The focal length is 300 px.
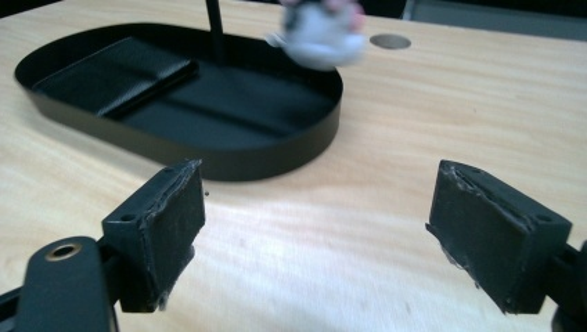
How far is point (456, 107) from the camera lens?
0.256 metres

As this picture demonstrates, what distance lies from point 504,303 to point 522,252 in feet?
0.044

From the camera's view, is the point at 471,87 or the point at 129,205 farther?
the point at 471,87

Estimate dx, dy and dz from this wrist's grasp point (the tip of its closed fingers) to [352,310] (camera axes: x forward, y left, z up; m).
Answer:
(0.024, -0.018, -0.057)

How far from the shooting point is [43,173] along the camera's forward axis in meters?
0.203

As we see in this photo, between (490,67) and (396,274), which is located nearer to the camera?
(396,274)

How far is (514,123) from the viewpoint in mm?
239

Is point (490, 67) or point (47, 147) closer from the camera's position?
point (47, 147)

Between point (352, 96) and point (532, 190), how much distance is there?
0.151 meters

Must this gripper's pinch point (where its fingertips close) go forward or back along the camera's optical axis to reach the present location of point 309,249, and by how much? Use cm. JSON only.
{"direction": "forward", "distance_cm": 4.7}

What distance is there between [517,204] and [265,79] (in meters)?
0.252

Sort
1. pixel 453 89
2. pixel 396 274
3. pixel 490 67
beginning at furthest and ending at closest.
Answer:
pixel 490 67 > pixel 453 89 > pixel 396 274

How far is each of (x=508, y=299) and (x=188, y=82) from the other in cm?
28.8

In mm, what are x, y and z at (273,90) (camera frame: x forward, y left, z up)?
(274, 17, 70)

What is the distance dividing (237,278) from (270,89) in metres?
0.180

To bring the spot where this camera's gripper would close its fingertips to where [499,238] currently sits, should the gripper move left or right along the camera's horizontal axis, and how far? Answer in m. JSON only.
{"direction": "right", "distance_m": 0.038}

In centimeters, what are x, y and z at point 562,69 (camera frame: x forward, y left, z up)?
(30.6, -27.7, 10.0)

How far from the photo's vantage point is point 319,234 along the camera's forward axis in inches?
6.54

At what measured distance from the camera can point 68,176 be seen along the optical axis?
0.201m

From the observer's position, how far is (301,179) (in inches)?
7.73

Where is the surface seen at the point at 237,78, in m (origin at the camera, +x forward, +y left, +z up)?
(0.293, 0.053, 0.087)

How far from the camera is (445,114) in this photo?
24.9 centimetres

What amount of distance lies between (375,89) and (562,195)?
15.9 centimetres

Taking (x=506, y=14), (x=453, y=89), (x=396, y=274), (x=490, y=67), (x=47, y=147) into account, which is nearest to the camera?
(x=396, y=274)

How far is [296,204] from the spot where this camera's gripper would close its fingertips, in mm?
71

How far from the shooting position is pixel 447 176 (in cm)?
8.5

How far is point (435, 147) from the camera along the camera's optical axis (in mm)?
218
